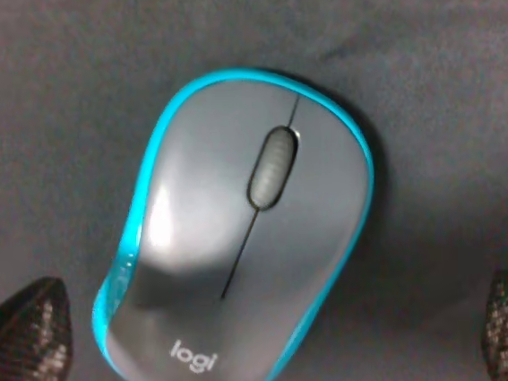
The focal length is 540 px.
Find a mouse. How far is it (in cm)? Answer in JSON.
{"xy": [251, 203], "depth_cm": 13.0}
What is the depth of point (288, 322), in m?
0.14
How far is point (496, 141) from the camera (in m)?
0.16
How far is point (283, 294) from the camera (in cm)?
13.4
